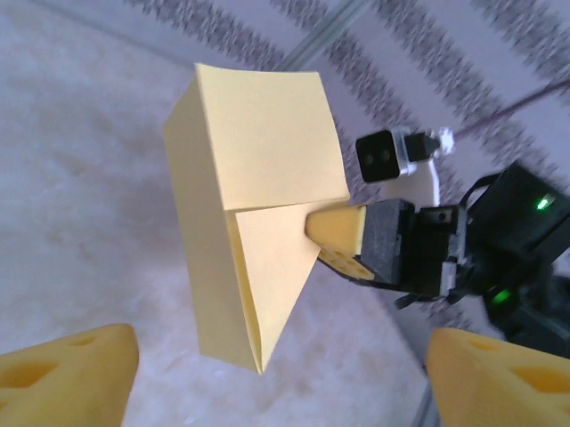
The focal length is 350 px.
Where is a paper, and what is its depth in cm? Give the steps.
Position in the image: (254, 147)
Endpoints: (240, 71), (283, 326)
Size in the image = sqrt((283 - 240)^2 + (326 - 71)^2) = 259 px
Physical size ≈ 16.7 cm
Depth = focal length * physical size / size in the image = 350 * 16.7 / 259 = 22.6 cm
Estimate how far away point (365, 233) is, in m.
0.226
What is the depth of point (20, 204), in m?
0.280
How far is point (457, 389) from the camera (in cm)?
8.0
